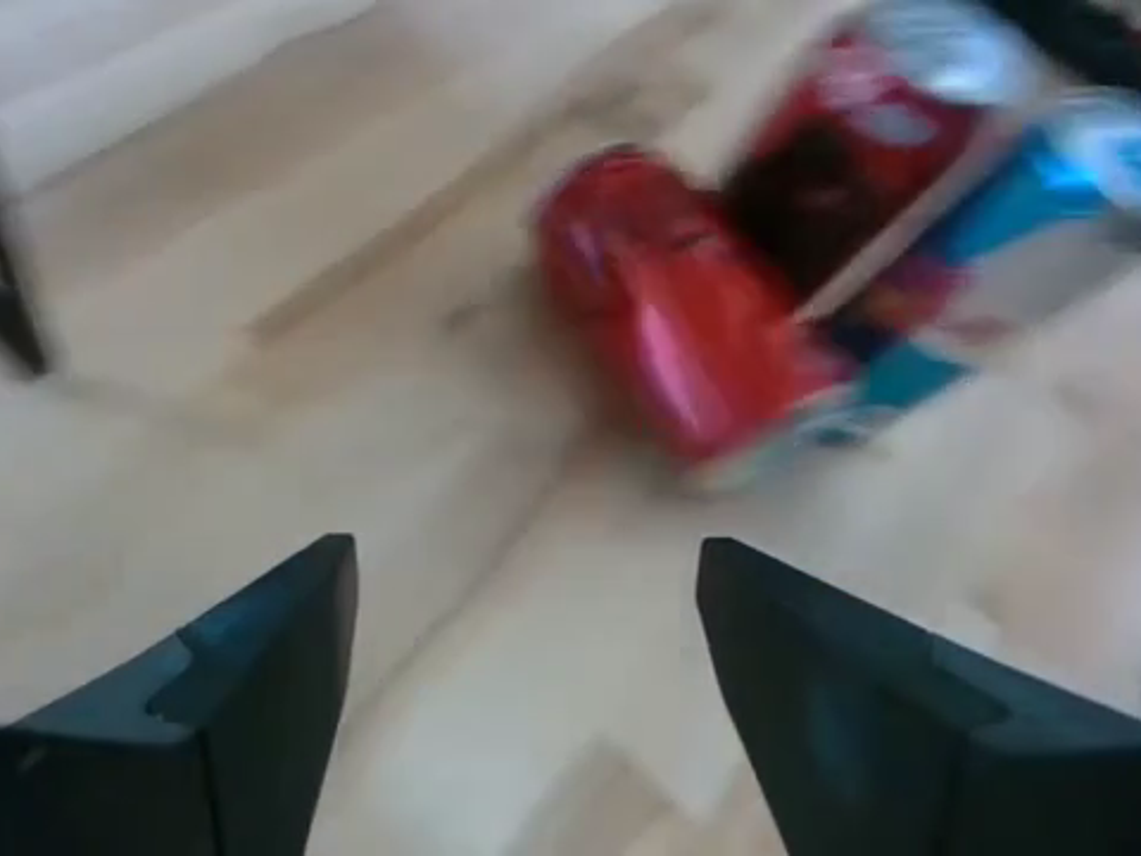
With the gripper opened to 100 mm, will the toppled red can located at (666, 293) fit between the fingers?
yes
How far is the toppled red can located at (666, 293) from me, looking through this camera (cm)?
25.9
